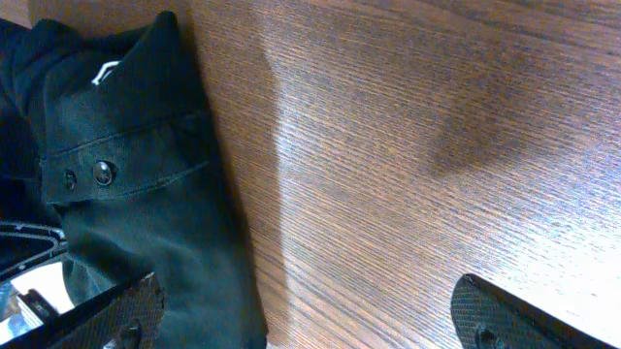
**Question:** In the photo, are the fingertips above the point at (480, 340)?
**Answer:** Yes.

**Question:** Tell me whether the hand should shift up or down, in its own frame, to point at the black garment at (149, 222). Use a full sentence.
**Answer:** For pointing at the black garment at (149, 222), the required vertical shift in the gripper's own frame is down.

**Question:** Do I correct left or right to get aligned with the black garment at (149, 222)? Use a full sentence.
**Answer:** Compared with the jaws, the black garment at (149, 222) is off to the left.

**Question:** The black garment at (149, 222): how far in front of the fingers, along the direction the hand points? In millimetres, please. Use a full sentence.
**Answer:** To be level with the black garment at (149, 222), the gripper must still advance 68mm.

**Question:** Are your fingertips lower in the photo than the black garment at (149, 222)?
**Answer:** Yes.

